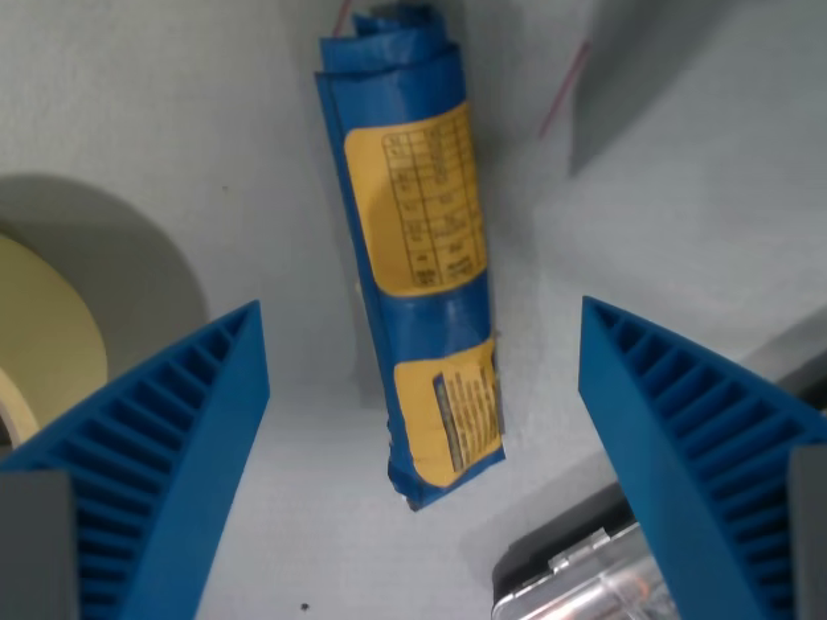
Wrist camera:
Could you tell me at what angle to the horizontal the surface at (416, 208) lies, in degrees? 10
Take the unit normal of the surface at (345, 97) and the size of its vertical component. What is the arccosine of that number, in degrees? 31
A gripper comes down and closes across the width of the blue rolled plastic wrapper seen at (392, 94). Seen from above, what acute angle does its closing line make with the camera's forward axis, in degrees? 82
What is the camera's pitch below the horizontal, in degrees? 63
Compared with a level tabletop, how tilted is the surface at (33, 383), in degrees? 87
